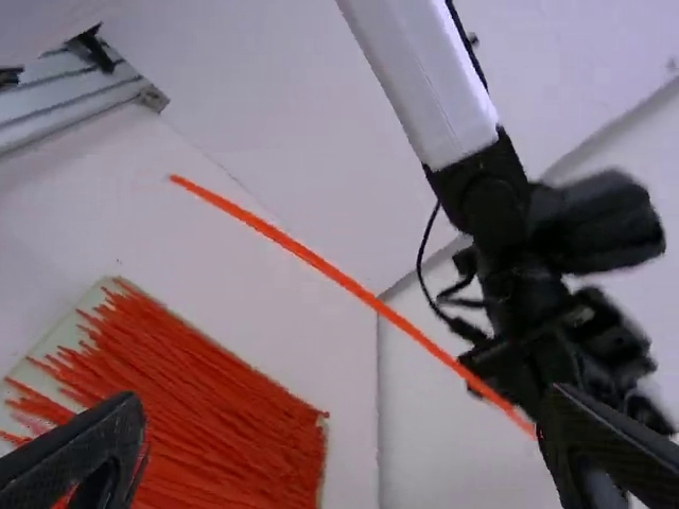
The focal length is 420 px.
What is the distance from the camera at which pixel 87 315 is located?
44.7 cm

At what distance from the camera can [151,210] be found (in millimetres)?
621

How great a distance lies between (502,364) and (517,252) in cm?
9.1

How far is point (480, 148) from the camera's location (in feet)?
0.875

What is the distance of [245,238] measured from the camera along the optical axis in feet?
2.495

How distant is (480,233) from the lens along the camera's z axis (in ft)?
0.993

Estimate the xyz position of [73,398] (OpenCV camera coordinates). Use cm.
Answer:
(-25.3, 13.2, 39.0)

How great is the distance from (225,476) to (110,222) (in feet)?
1.163

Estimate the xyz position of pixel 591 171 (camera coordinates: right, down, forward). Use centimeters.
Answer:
(46.6, -16.4, 76.8)

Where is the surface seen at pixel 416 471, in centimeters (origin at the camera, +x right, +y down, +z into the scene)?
(11.5, 32.3, 62.9)

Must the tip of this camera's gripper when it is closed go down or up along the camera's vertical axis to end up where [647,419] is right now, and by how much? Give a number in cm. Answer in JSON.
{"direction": "down", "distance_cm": 7.0}

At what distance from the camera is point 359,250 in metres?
0.940

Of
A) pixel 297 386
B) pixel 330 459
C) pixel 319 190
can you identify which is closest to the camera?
pixel 330 459

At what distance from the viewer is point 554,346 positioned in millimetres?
234

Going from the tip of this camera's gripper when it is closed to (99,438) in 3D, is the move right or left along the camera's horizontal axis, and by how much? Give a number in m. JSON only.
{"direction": "left", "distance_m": 0.047}

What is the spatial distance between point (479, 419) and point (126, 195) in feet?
2.009

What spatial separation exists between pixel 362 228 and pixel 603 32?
1.797 ft

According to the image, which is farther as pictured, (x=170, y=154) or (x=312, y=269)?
(x=312, y=269)

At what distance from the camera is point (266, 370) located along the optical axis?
0.601 metres

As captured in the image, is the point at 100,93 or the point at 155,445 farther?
the point at 100,93

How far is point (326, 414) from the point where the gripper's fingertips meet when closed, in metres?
0.558

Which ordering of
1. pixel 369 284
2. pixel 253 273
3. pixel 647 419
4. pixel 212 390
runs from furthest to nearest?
pixel 369 284, pixel 253 273, pixel 212 390, pixel 647 419

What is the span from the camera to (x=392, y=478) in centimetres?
65.1

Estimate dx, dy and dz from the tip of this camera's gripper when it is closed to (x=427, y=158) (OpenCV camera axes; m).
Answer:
(0.056, -0.102, 0.182)

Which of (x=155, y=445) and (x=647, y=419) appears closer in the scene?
(x=647, y=419)

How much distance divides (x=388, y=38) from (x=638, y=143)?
0.697 meters

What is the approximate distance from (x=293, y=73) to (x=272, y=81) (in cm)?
4.2
